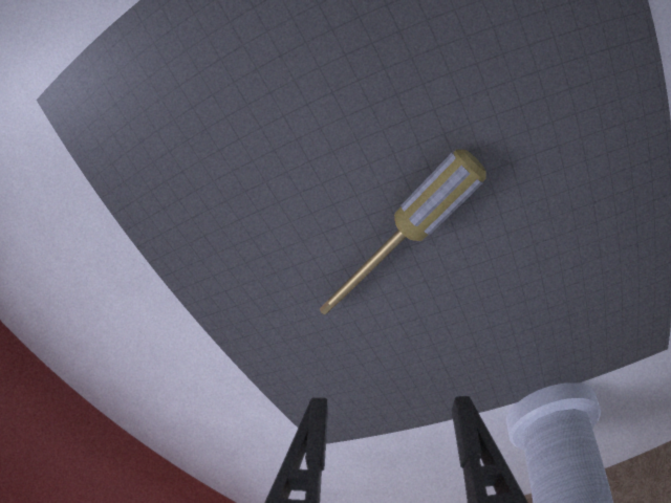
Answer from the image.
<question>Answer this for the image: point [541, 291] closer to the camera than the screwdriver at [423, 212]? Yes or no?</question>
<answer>No.</answer>
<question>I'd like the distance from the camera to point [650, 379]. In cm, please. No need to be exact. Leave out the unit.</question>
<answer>30</answer>
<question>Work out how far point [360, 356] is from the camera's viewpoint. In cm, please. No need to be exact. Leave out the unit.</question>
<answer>31</answer>
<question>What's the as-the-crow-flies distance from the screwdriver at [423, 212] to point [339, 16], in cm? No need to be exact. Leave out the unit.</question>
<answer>11</answer>
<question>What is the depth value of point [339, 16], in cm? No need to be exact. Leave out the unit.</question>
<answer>18</answer>
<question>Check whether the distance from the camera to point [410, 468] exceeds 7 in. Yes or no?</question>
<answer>Yes.</answer>
